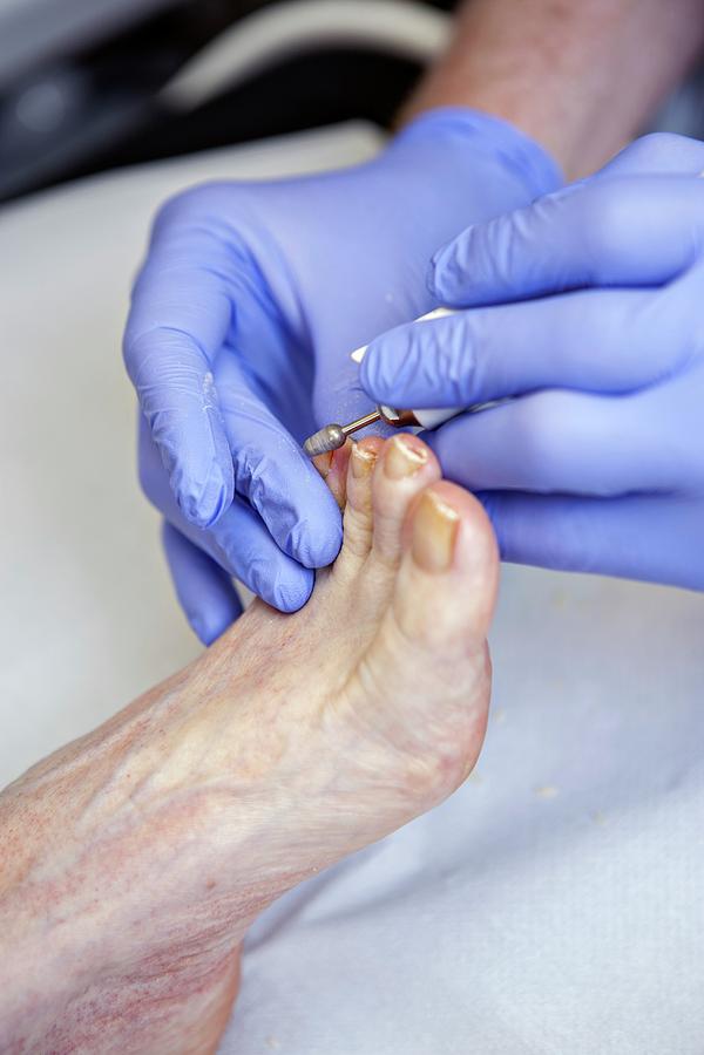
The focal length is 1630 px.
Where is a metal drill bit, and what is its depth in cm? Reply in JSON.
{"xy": [337, 435], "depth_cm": 43.2}
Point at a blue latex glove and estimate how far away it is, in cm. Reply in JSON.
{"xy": [289, 340], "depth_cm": 52.0}
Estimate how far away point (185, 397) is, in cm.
44.4
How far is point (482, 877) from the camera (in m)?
0.47
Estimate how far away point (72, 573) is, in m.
0.56
